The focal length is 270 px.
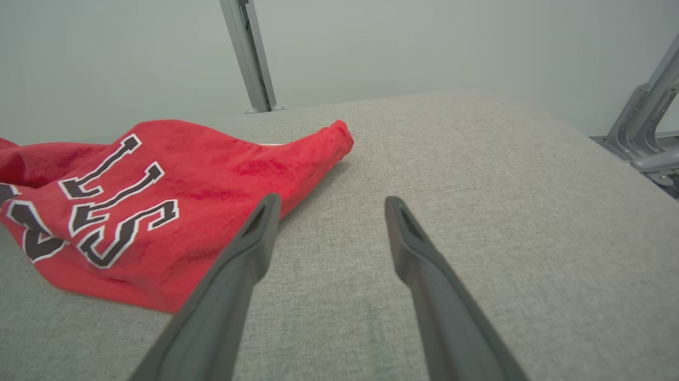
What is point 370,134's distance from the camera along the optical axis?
0.305 meters

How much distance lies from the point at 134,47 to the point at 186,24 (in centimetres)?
13.6

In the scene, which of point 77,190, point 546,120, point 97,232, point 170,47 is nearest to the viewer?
point 97,232

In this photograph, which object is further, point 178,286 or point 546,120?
point 546,120

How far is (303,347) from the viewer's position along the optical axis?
149 mm

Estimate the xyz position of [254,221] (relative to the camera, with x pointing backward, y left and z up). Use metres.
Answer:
(-0.090, 0.029, -0.010)

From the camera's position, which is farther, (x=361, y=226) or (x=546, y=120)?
(x=546, y=120)

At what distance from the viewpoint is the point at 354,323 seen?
15.6cm

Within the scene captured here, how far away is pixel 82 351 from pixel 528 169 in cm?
36.5

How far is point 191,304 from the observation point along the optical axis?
6.2 centimetres

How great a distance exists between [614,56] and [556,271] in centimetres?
80.3

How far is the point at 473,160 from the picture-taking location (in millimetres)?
259

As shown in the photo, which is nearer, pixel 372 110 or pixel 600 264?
pixel 600 264

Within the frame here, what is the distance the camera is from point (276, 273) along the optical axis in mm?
180

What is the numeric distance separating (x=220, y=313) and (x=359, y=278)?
0.407ft

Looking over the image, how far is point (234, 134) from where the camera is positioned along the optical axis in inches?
13.02

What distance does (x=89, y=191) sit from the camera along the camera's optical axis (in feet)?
0.565

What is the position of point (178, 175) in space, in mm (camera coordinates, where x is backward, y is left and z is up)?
(-183, 113, 11)

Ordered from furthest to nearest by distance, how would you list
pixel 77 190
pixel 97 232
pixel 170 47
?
pixel 170 47
pixel 77 190
pixel 97 232

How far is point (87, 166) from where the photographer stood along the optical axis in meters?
0.183

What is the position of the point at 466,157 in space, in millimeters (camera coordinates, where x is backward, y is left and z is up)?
(-263, -125, 33)

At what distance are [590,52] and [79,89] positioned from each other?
1.245 m

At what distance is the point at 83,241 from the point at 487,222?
26.8 cm
